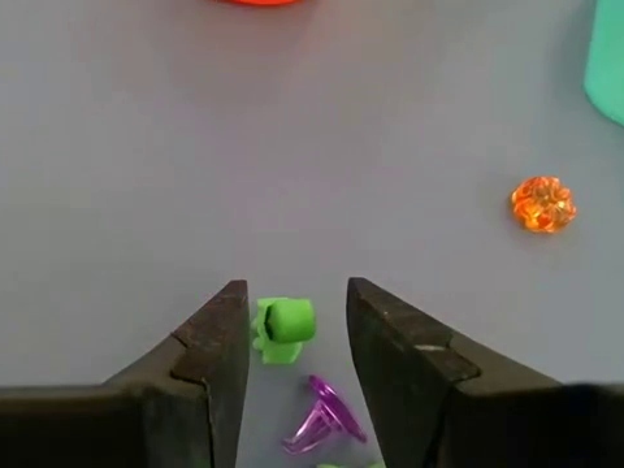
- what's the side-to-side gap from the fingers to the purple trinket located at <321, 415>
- Right: 0.4 in.
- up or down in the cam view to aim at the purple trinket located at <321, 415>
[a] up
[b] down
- [b]
